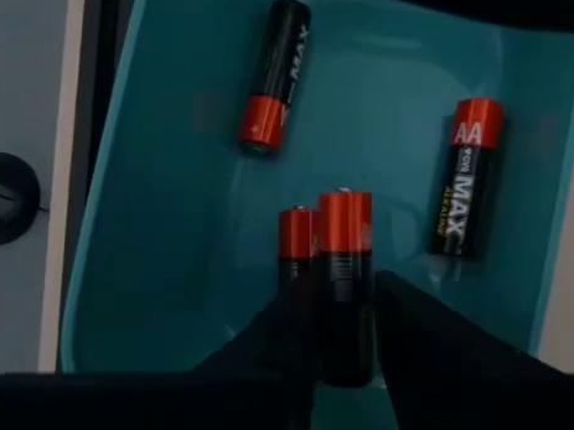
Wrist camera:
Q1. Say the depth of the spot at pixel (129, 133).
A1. approx. 0.080 m

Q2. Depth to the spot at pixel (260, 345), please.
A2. approx. 0.065 m

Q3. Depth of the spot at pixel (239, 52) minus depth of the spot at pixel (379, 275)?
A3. approx. 0.021 m

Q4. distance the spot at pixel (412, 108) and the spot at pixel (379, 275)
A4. approx. 0.057 m

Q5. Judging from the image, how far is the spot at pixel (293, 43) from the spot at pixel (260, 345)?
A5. approx. 0.093 m

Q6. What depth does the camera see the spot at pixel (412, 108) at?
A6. approx. 0.125 m

